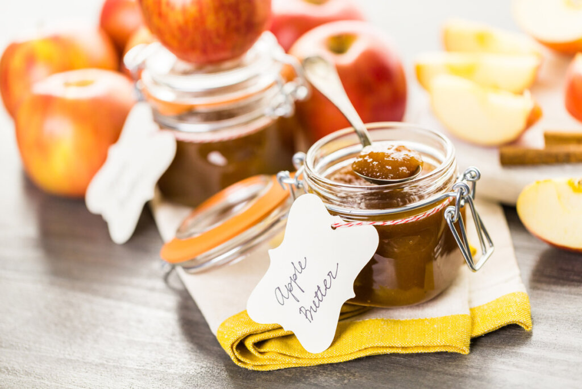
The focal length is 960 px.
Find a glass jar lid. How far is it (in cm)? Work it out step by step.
Pixel: (211, 76)
Opposite edges: (141, 81), (281, 68)
Size in pixels = √((281 - 141)² + (81 - 68)²) = 141 px
Physical size ≈ 8.9 cm
Depth = focal length · physical size / size in pixels = 960 · 8.9 / 141 = 60.6 cm
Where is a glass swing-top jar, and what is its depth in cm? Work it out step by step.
Pixel: (345, 195)
Opposite edges: (185, 220), (478, 213)
Size in pixels = √((478 - 185)² + (220 - 213)²) = 293 px
Physical size ≈ 14.9 cm
Depth = focal length · physical size / size in pixels = 960 · 14.9 / 293 = 48.8 cm
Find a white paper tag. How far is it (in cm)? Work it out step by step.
Pixel: (312, 273)
Opposite edges: (289, 330), (335, 216)
Size in pixels = √((335 - 289)² + (330 - 216)²) = 123 px
Physical size ≈ 5.9 cm
Depth = focal length · physical size / size in pixels = 960 · 5.9 / 123 = 46.0 cm
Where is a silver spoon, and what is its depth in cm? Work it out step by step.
Pixel: (342, 102)
Opposite edges: (308, 56), (395, 183)
Size in pixels = √((395 - 308)² + (183 - 56)²) = 154 px
Physical size ≈ 8.9 cm
Depth = focal length · physical size / size in pixels = 960 · 8.9 / 154 = 55.5 cm
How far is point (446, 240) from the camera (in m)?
0.484
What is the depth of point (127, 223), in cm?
60.2
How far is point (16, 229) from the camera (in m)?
0.639
